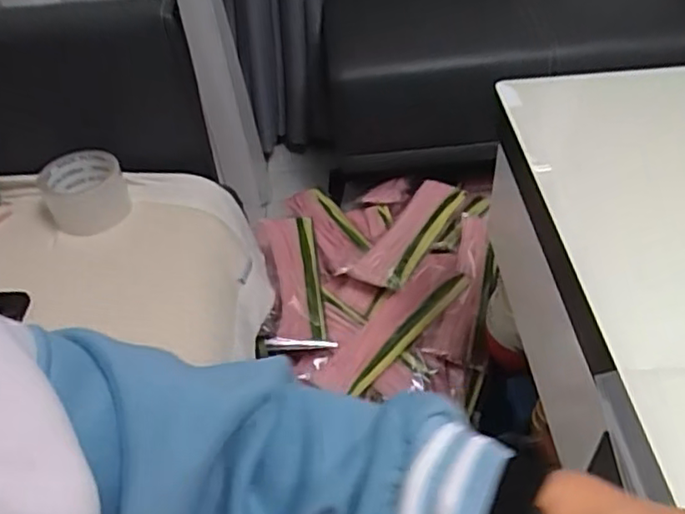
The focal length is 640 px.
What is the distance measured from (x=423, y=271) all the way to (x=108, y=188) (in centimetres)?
49.6

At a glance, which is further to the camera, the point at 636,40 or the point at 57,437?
the point at 636,40

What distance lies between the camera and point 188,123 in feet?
3.197

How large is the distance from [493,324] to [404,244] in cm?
21.0

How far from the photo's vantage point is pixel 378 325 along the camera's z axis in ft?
3.289

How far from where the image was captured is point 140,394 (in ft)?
0.967

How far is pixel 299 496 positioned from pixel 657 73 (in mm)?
695

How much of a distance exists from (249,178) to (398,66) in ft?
1.250

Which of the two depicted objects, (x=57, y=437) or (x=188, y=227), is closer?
(x=57, y=437)

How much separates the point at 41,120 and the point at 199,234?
0.449 meters

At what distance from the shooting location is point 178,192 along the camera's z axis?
0.871 meters

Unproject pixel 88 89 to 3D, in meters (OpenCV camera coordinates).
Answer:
(-0.387, -0.255, 0.993)

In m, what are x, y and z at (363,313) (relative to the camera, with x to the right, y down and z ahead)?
(0.034, 0.090, 1.024)

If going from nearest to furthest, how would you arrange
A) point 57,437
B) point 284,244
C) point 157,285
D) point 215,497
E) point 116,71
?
point 57,437 → point 215,497 → point 157,285 → point 116,71 → point 284,244

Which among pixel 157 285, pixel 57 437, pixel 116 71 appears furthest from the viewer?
pixel 116 71

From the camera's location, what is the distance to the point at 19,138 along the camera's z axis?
1.114 m

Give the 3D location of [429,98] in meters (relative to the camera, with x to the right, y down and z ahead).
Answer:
(0.168, -0.306, 1.246)

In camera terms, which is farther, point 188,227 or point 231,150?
point 231,150

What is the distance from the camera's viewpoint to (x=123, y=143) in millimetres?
1061

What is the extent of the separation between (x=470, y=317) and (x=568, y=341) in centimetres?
17.3

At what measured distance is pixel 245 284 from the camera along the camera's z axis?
32.81 inches

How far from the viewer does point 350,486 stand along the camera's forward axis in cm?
29.6

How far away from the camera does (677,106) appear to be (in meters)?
0.811
